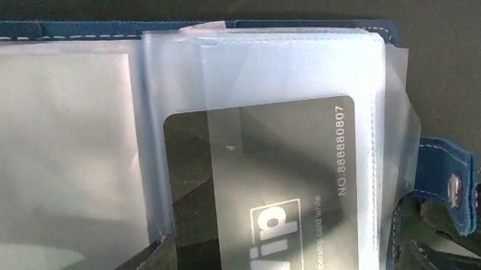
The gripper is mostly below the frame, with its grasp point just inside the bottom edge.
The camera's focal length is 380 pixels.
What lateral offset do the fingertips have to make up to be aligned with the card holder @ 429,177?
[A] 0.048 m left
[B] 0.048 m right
B
